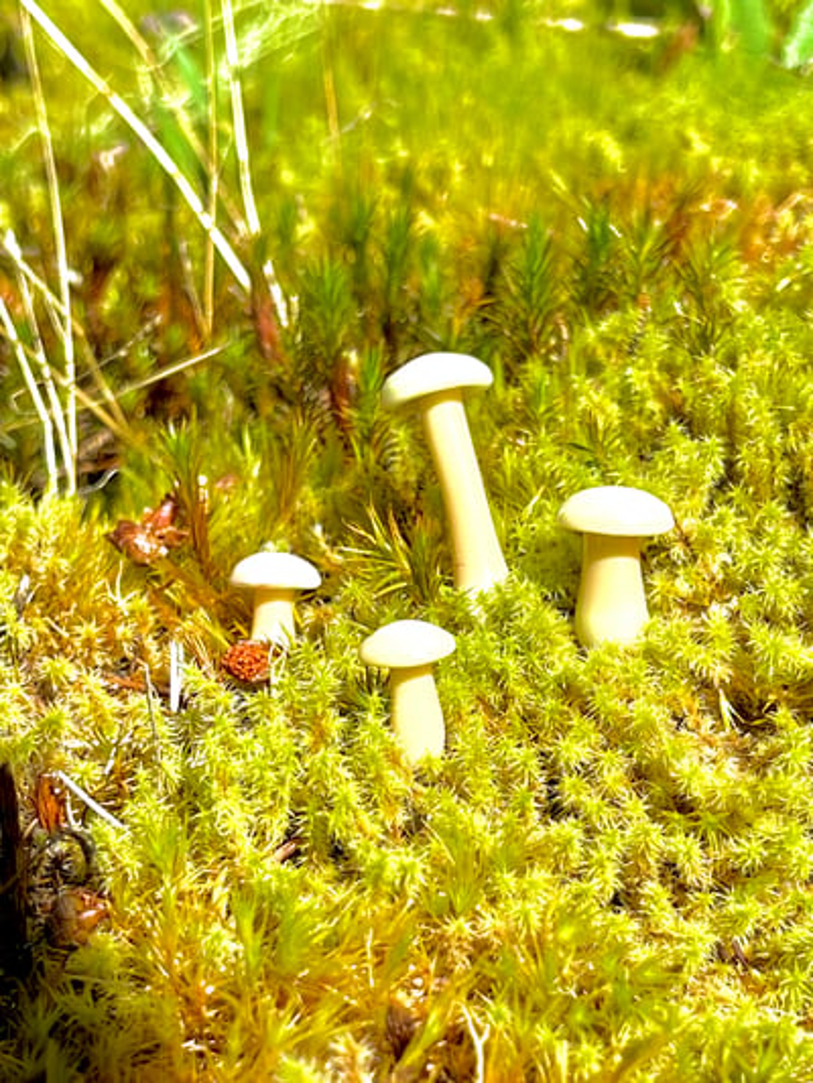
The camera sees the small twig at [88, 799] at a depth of 24.9 centimeters.
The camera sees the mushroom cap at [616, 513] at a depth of 25.5 centimeters.
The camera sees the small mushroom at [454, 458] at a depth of 27.7 centimeters.
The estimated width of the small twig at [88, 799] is 0.1 centimeters.
